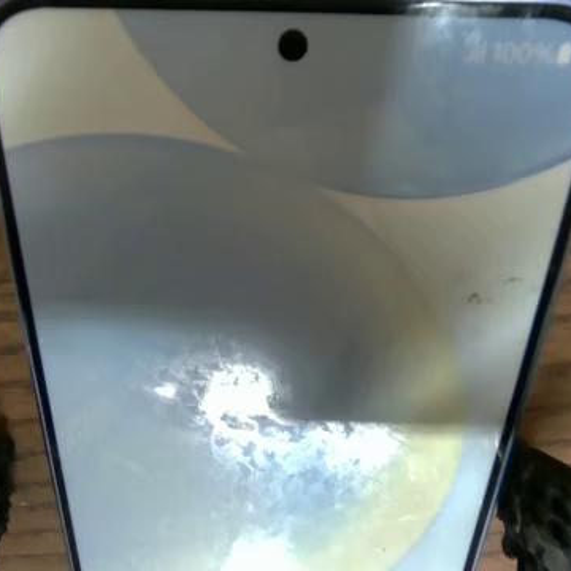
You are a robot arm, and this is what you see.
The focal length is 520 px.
Operator: Up or down relative to the camera picture to get the arm pointing at the phone at <292, 168>?
Robot: up
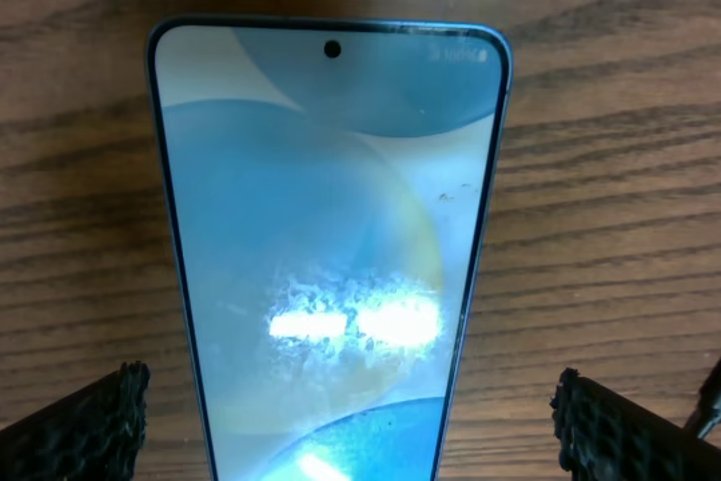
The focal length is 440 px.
Operator: Up or down relative to the camera picture to get the arm pointing at the phone at <329, 119>?
Robot: up
